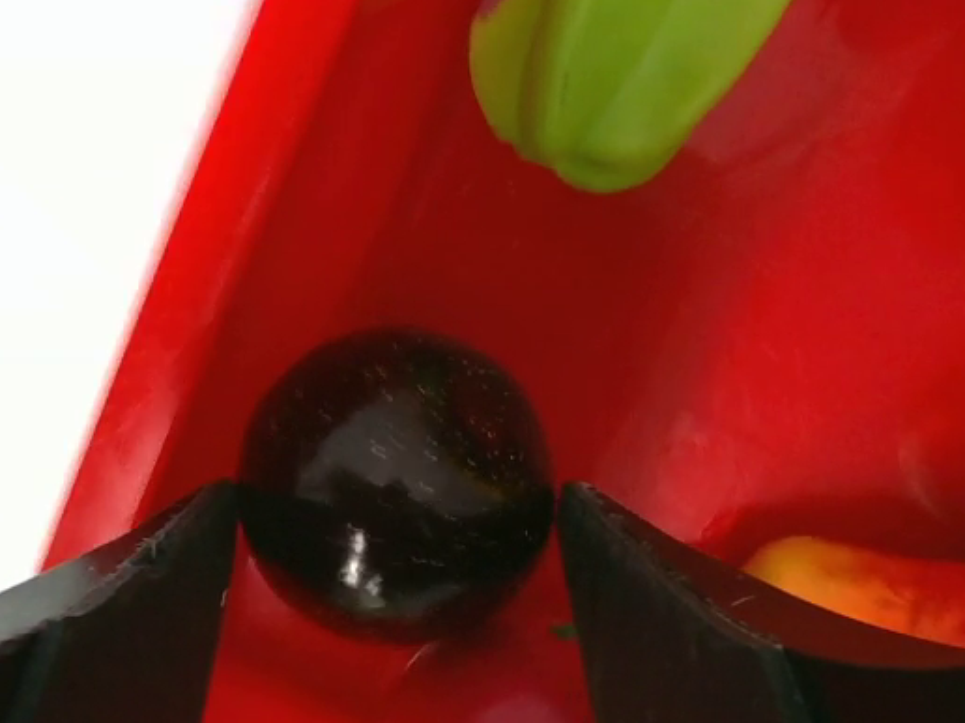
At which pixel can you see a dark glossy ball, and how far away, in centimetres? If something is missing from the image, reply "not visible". (397,475), 13.8 cm
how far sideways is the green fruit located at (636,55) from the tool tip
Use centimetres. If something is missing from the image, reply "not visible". 4.1 right
